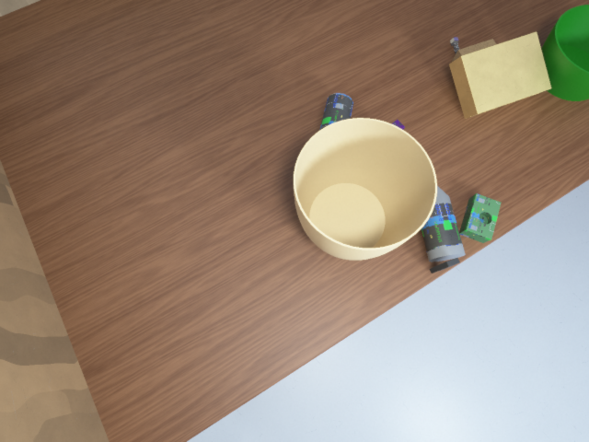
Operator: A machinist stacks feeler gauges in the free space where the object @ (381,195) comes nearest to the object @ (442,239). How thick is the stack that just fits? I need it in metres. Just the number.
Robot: 0.039
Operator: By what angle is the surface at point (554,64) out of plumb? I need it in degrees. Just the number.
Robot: 11
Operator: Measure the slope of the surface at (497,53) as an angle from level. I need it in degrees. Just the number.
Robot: 22
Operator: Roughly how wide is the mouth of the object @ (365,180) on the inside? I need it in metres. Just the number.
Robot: 0.191
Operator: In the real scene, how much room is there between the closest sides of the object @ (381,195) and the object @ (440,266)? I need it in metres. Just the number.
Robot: 0.077
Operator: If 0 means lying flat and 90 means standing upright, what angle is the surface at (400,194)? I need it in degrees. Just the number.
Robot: 78
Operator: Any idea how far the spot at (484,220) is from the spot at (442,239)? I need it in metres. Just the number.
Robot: 0.117
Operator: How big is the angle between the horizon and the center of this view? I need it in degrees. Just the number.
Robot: 73
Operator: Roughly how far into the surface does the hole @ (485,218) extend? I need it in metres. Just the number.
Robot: 0.014
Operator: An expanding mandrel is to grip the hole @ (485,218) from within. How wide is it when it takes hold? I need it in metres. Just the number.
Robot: 0.023
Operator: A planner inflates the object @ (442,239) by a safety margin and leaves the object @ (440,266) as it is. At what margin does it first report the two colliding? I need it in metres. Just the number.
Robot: 0.007
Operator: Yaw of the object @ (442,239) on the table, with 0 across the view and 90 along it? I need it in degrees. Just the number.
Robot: 83
